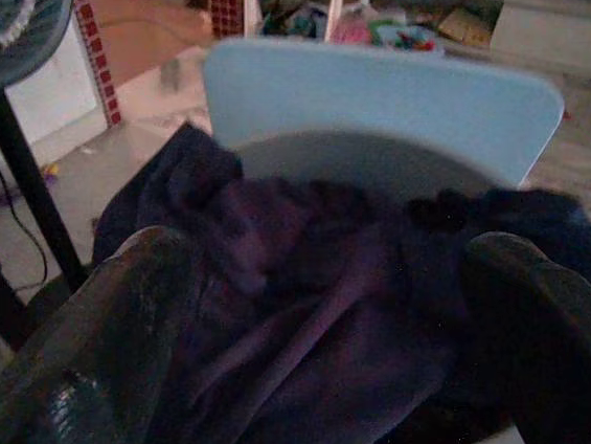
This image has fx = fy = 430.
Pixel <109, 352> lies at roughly sixty-four millimetres from the camera.
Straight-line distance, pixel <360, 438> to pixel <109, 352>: one hundred eighty millimetres.
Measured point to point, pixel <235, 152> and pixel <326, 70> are one hundred forty-one millimetres apart.
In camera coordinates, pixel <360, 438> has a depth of two hundred eight millimetres.
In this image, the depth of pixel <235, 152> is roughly four hundred nineteen millimetres.
